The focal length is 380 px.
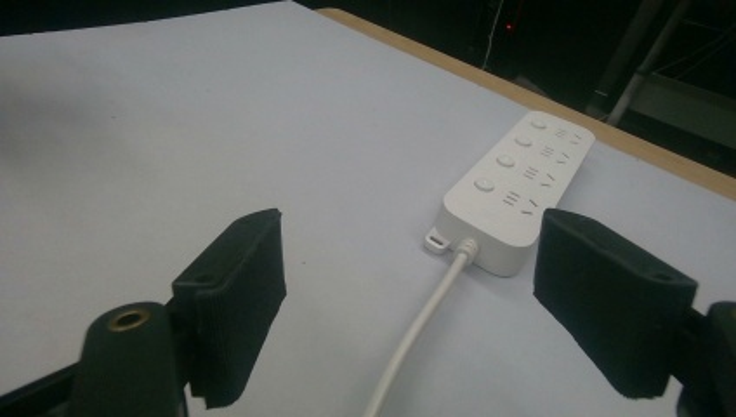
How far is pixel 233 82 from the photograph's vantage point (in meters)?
0.42

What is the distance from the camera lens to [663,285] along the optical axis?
6.5cm

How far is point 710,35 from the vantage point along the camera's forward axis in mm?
1345

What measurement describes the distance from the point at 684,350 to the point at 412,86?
0.43 meters

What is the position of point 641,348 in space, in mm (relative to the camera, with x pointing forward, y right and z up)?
(69, 51, -26)

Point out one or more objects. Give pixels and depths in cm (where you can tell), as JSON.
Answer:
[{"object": "power strip", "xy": [521, 190], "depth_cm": 27.8}, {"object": "cable", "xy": [412, 336]}]

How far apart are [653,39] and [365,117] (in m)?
1.58

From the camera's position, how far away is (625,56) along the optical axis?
149.4 cm

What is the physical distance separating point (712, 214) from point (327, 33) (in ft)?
1.68

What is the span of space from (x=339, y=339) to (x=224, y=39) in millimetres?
461

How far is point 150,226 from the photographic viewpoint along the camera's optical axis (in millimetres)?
254

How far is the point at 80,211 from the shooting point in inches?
10.14

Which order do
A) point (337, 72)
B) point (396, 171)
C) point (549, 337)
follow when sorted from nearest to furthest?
point (549, 337)
point (396, 171)
point (337, 72)

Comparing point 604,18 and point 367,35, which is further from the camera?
point 604,18

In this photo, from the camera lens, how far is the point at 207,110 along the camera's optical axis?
1.221 feet

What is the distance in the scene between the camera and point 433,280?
9.76 inches

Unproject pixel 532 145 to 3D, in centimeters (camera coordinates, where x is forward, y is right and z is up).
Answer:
(32.7, 14.3, 5.5)

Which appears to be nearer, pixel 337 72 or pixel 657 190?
pixel 657 190
